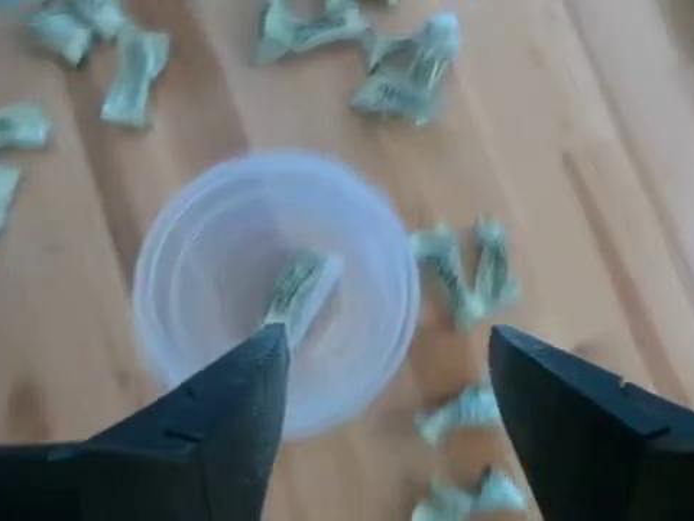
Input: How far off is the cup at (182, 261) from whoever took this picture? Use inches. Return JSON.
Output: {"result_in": 7.7}
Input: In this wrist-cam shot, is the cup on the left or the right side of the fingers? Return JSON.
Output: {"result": "left"}
